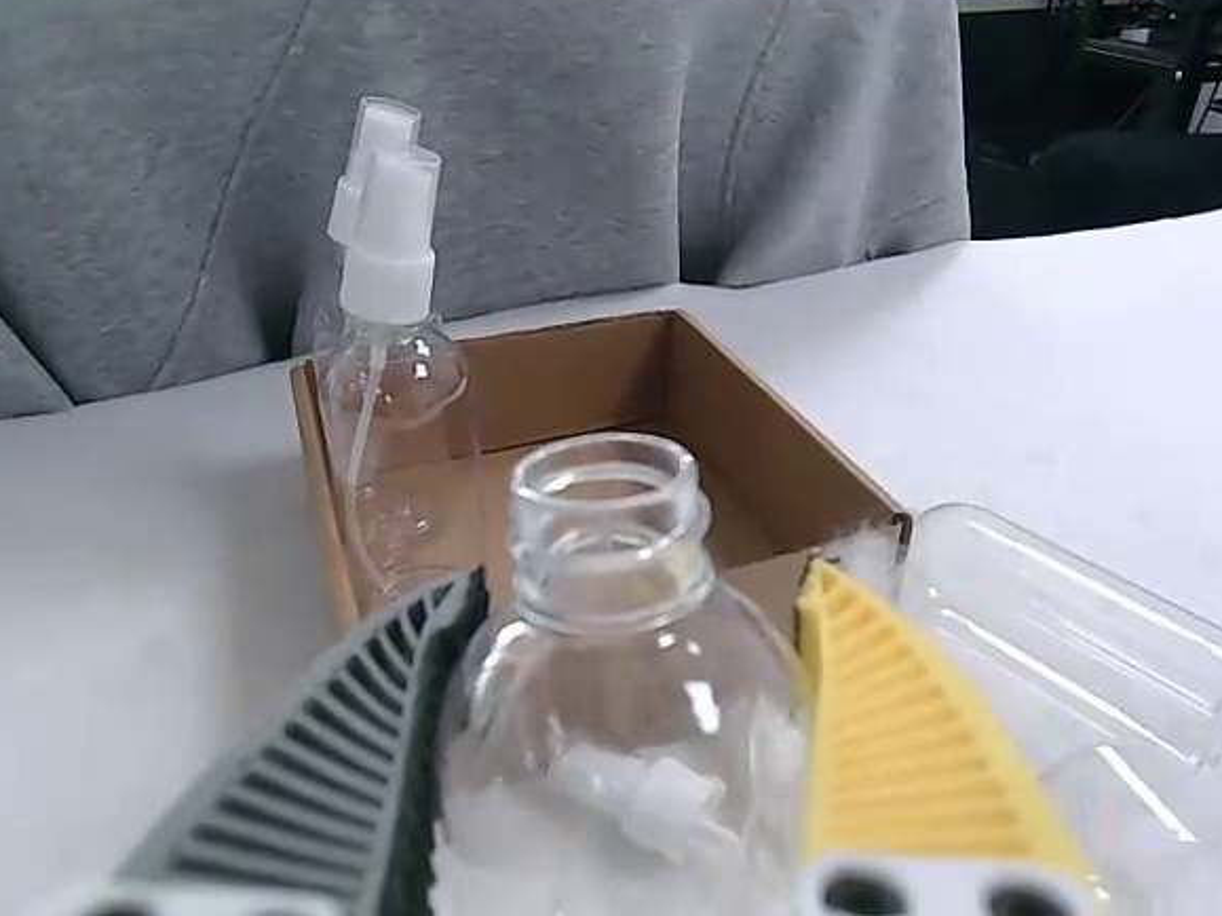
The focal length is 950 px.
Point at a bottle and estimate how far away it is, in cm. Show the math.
Pixel: (625, 737)
Endpoints: (457, 671), (807, 688)
Size in pixels = sqrt((807 - 457)^2 + (688 - 671)^2) = 350 px
Actual size: about 3.8 cm
Distance = focal length * actual size / size in pixels = 950 * 3.8 / 350 = 10.3 cm
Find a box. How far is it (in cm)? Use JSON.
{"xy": [636, 372], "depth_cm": 39.6}
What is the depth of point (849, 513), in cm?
28.7
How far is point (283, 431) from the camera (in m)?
0.397
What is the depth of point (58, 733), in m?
0.261
